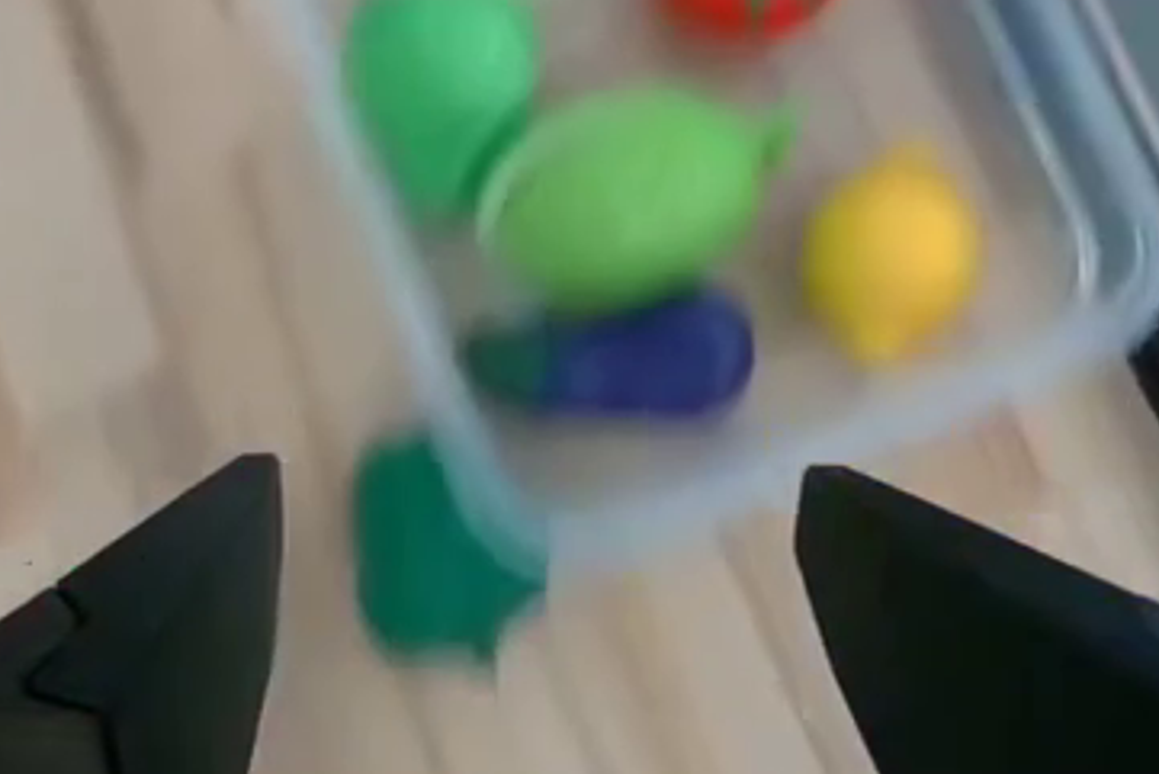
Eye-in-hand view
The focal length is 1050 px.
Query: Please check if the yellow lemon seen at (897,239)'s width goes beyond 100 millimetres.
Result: No
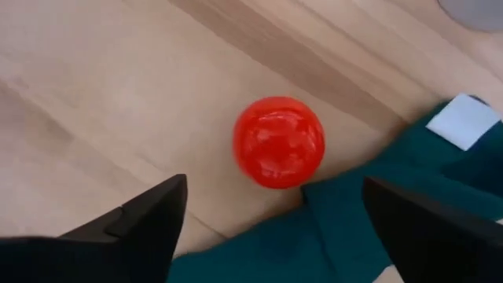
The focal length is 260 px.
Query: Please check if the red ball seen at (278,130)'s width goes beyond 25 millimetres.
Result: Yes
